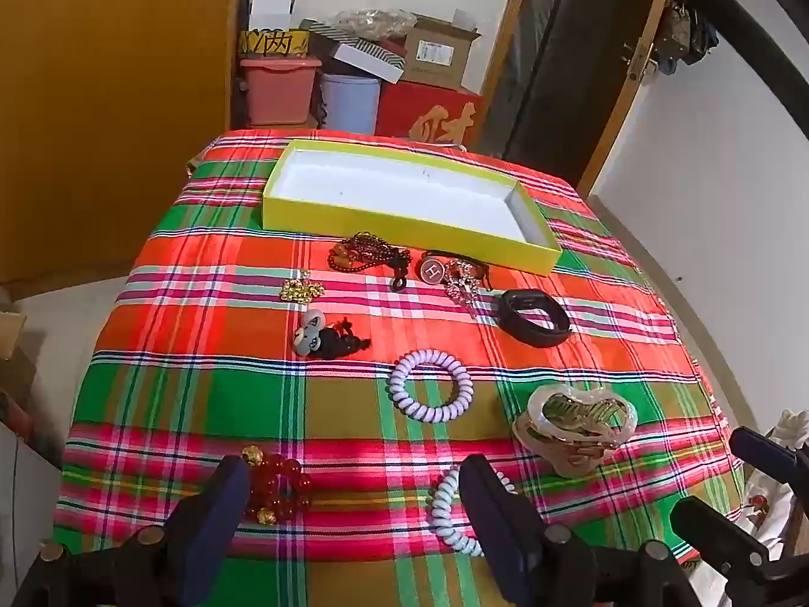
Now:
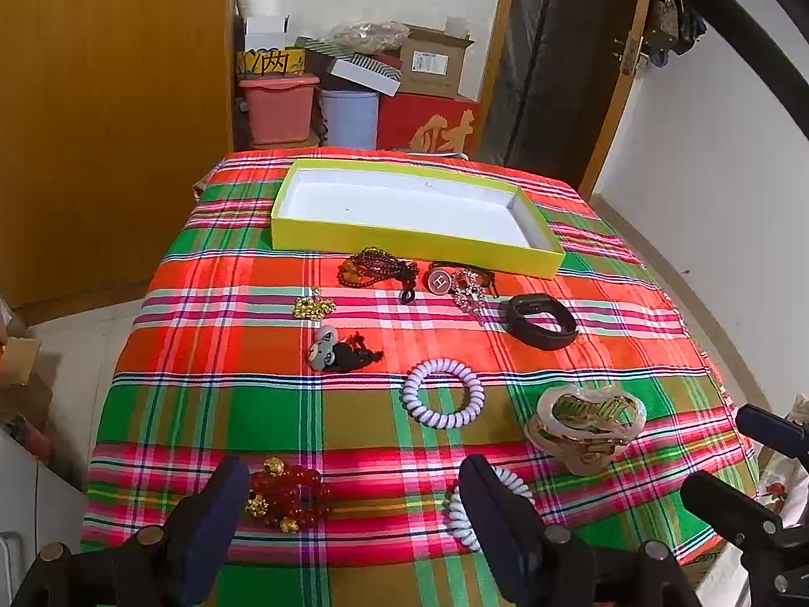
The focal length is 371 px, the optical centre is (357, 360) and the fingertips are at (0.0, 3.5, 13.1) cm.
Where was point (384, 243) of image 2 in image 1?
[378, 228]
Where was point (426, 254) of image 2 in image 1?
[420, 242]
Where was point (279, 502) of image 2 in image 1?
[256, 492]
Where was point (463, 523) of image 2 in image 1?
[445, 521]
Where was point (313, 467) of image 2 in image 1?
[293, 457]
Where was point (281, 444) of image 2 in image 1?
[261, 431]
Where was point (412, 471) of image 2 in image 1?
[396, 465]
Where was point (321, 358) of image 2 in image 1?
[306, 343]
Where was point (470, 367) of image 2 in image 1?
[459, 360]
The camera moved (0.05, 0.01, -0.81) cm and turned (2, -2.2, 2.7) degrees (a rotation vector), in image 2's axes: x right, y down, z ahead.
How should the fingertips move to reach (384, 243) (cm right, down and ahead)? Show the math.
Same point in image 1: (378, 228)
Lens distortion: small
Without the rotation = (378, 228) rotated by (-2, 2.2, -2.7) degrees = (386, 241)
Disparity in x = 386 - 384 = 2 px, too small to triangulate
Estimated depth ≈ 31.0 cm
Right of the camera ≈ 2.4 cm
Down from the camera ≈ -10.2 cm
From the fingertips = (right, down, depth) - fingertips = (2.4, -10.2, 31.0) - (0.0, 3.5, 13.1) = (2.4, -13.7, 17.9) cm
Between the fingers? no
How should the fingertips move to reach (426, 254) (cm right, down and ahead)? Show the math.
Same point in image 1: (420, 242)
Lens distortion: small
Without the rotation = (420, 242) rotated by (-2, 2.2, -2.7) degrees = (429, 252)
Disparity in x = 429 - 426 = 3 px, too small to triangulate
Estimated depth ≈ 31.9 cm
Right of the camera ≈ 6.2 cm
Down from the camera ≈ -9.6 cm
From the fingertips = (right, down, depth) - fingertips = (6.2, -9.6, 31.9) - (0.0, 3.5, 13.1) = (6.2, -13.1, 18.8) cm
Between the fingers? no
